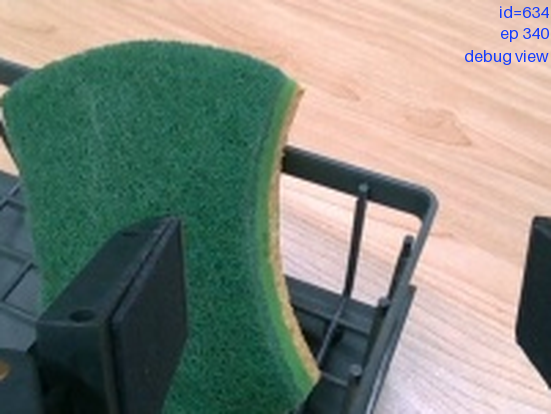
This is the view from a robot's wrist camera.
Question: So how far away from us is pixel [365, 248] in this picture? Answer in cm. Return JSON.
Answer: {"result_cm": 27.3}

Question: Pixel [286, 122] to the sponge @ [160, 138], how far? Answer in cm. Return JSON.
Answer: {"result_cm": 3.2}

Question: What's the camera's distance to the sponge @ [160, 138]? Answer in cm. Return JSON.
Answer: {"result_cm": 14.8}

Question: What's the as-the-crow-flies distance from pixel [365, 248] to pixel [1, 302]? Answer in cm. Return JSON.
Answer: {"result_cm": 15.1}

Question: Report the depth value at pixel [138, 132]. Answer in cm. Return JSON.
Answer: {"result_cm": 15.0}

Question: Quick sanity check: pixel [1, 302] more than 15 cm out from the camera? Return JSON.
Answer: {"result": true}

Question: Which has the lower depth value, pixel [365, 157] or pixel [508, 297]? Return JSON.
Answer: {"result": "pixel [508, 297]"}

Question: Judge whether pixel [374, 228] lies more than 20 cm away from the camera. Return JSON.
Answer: {"result": true}

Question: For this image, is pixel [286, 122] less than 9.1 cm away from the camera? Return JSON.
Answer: {"result": false}

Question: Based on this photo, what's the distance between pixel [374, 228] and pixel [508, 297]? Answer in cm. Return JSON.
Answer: {"result_cm": 6.8}

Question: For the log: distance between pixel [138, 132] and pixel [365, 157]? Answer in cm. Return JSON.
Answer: {"result_cm": 17.9}

